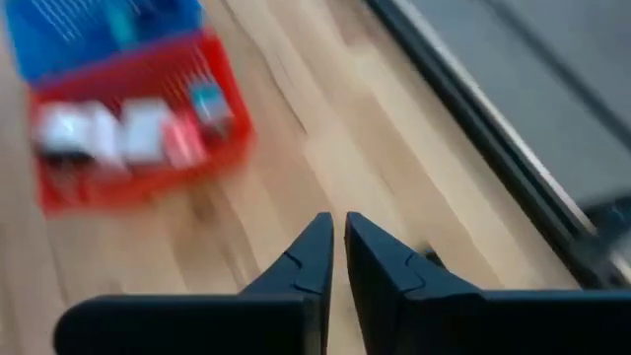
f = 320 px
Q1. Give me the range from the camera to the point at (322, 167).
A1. 0.289 metres

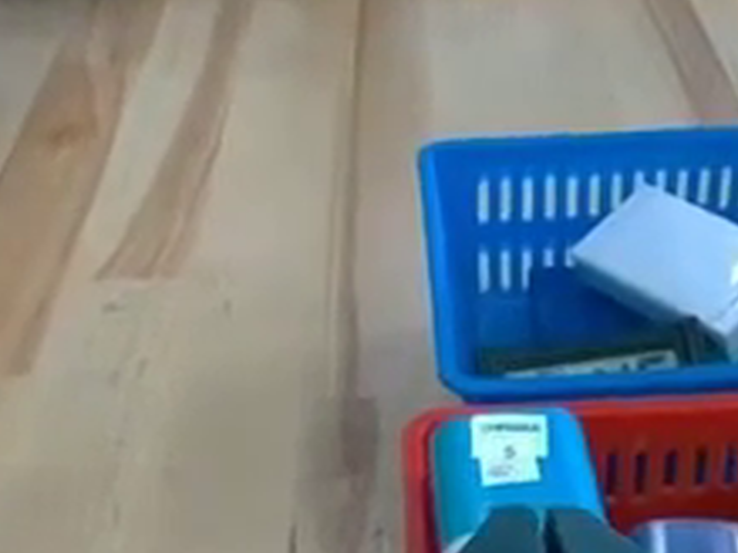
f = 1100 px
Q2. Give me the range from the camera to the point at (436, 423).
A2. 0.241 metres

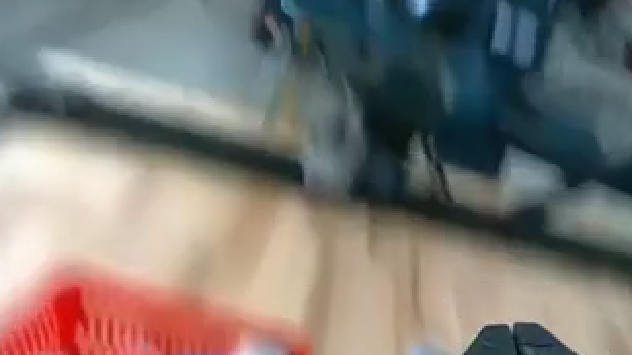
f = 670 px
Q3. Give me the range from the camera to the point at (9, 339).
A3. 0.368 metres

